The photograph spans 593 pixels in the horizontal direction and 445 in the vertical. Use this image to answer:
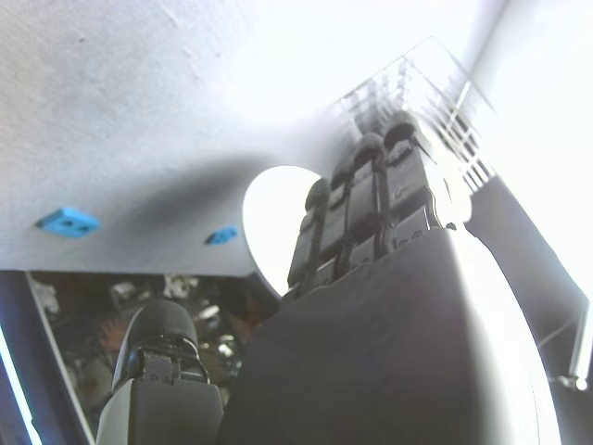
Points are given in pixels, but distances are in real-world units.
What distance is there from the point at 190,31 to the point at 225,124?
3.80 inches

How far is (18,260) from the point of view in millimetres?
291

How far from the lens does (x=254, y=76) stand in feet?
0.82

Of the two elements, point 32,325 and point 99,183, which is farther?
point 32,325

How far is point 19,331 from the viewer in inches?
18.22

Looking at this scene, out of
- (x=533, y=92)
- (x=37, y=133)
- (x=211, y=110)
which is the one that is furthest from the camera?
(x=533, y=92)

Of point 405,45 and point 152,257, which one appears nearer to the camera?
point 405,45

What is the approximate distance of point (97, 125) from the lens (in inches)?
8.26

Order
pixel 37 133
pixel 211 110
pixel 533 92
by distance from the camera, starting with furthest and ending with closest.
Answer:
pixel 533 92, pixel 211 110, pixel 37 133

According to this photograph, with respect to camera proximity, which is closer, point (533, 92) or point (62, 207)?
point (62, 207)

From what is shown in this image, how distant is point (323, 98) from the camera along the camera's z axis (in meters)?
0.33

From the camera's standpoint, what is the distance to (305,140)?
38.5 cm

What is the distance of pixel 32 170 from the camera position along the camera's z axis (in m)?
0.21

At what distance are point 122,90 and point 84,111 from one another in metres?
0.03

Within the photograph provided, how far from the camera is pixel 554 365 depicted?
1.932 feet

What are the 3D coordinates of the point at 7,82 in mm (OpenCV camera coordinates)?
(-164, -82, 155)

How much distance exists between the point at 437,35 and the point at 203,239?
16.68 inches

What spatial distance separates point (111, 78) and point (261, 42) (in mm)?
104

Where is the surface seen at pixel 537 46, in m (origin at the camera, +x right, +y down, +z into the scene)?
(0.268, -0.231, 0.363)

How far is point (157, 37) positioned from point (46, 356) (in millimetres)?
549

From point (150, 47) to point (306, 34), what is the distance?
0.382 feet

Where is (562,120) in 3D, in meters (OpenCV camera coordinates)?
(0.337, -0.160, 0.413)

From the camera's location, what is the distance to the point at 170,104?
228mm
